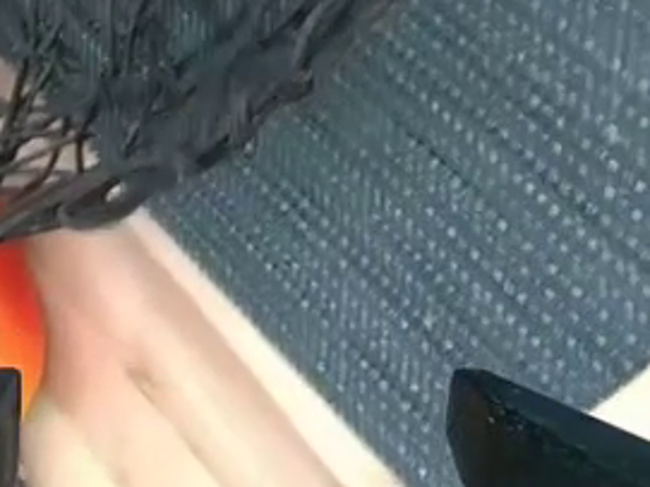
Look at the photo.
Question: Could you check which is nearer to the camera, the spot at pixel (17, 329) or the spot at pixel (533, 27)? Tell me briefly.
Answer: The spot at pixel (533, 27) is nearer the lens.

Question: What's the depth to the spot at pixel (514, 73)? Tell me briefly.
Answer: Approximately 27.5 cm.

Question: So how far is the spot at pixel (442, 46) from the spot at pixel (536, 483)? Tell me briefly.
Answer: Somewhere around 21.3 cm.

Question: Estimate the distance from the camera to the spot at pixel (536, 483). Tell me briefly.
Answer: 9.1 cm.

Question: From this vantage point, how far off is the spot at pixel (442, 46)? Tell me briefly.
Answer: About 28.2 cm from the camera.

